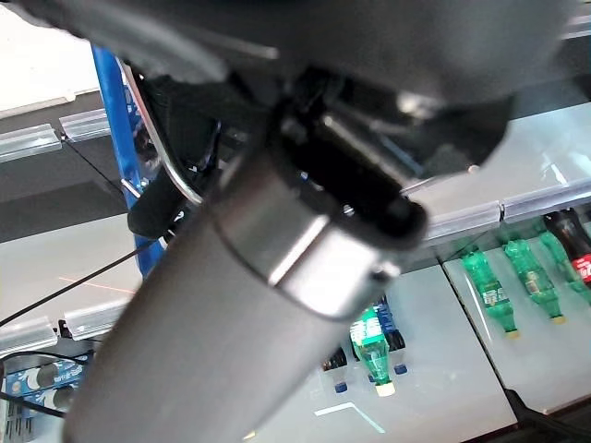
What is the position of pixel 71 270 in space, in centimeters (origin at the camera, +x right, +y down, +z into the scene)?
(-62.0, 10.0, 77.0)

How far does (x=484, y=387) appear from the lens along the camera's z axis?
2.118 feet

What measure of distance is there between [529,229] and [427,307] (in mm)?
297

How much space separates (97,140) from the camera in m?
0.62

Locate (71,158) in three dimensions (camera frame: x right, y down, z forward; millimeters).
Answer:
(-512, -175, 636)

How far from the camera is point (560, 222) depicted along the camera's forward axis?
0.56 m

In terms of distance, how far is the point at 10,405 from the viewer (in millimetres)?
610

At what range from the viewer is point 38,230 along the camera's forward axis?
2.678ft

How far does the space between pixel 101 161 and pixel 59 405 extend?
22.57 inches

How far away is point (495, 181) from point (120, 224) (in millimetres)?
1121

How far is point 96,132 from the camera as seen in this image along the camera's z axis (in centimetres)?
60.1

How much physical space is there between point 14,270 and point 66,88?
54.3 cm

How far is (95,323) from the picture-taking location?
49.3cm

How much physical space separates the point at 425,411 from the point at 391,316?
0.22 metres

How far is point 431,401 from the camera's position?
640mm

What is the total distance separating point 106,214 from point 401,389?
3.061 ft

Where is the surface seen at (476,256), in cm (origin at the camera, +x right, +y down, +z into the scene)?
(47.8, 5.6, 73.5)

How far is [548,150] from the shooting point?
0.86 meters
